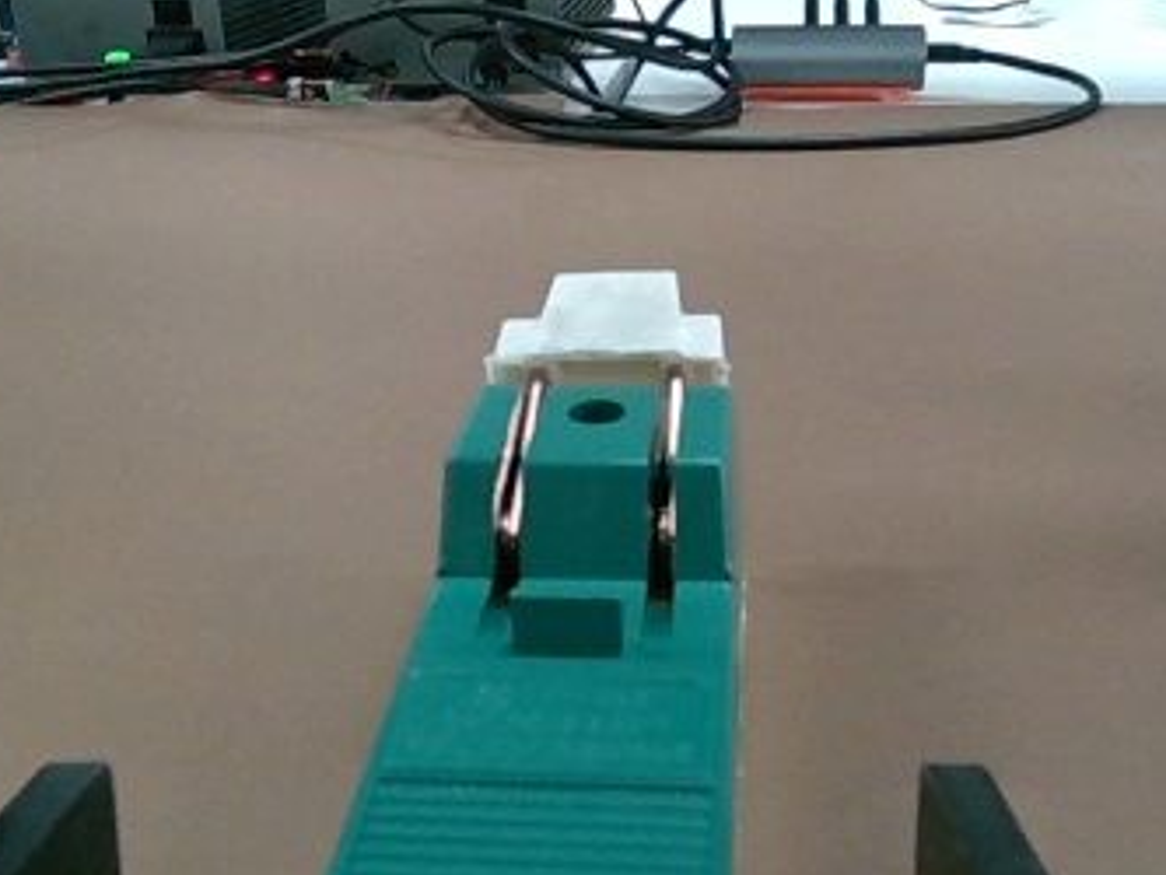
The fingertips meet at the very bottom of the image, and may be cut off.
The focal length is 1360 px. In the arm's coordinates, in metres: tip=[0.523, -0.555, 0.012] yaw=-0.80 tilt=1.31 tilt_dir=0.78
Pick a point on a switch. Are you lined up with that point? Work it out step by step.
Switch: at (540, 796)
Where the gripper would land if lowered straight down: (544, 857)
Offset right in the picture: about 0.001 m
Offset up in the picture: about -0.006 m, after correcting for the viewing angle (in raw pixels, the point is above the landing spot)
Picture right, in the arm's axes = (cos(yaw), sin(yaw)) = (cos(-0.80), sin(-0.80)) = (0.697, -0.717)
Picture up, in the arm's axes = (-sin(yaw), cos(yaw)) = (0.717, 0.697)
Move = offset right * picture right + offset up * picture up = 0.001 * (0.697, -0.717) + (-0.006) * (0.717, 0.697) = (-0.004, -0.005) m
New position = tip + move = (0.523, -0.555) + (-0.004, -0.005) = (0.519, -0.560) m
Distance to move = sqrt((-0.004)^2 + (-0.005)^2) = 0.006 m
Lined up (within 0.02 m)? 0.006 < 0.02, so yes
